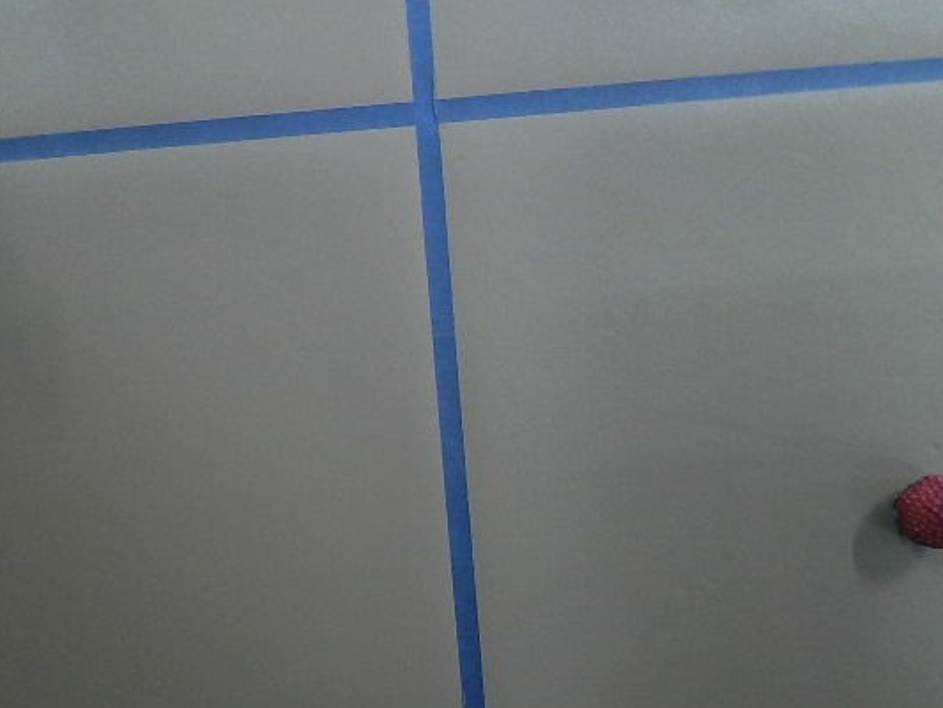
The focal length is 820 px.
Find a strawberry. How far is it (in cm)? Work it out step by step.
Position in the image: (931, 508)
Edges: (928, 475), (928, 547)
Size in pixels = 547 - 475 = 72 px
Real size: about 2.9 cm
Distance = focal length * real size / size in pixels = 820 * 2.9 / 72 = 33.0 cm
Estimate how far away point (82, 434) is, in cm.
35.4
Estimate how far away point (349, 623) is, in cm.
35.8
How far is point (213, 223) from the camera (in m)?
0.348
